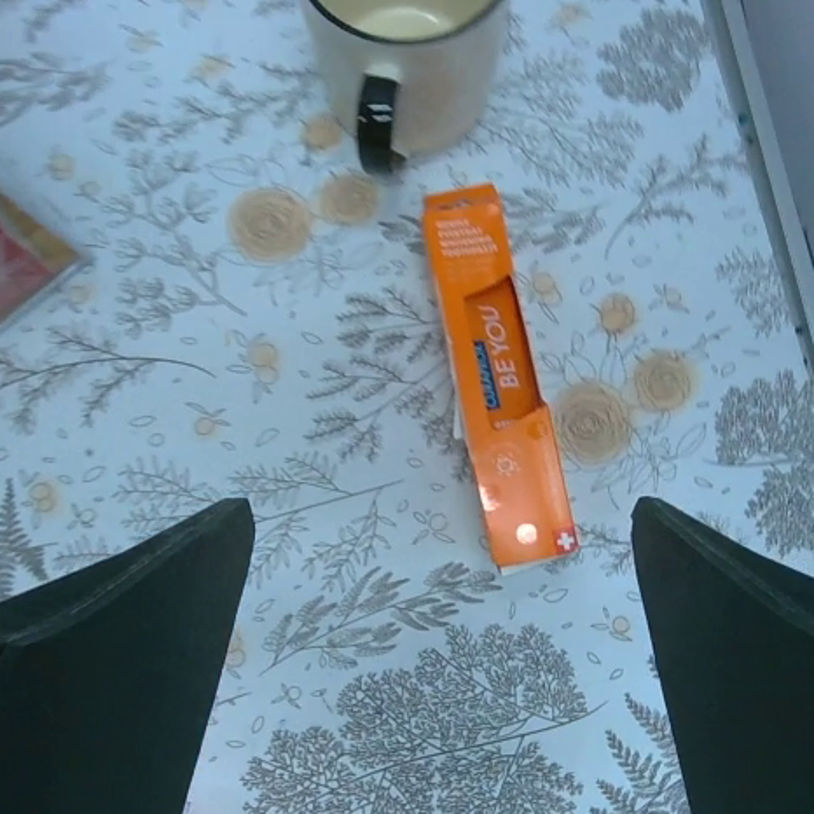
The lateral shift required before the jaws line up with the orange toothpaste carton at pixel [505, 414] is 1 inch to the right.
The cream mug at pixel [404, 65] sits 8 inches from the gripper's fingertips.
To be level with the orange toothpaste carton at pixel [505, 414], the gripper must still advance 4 inches.
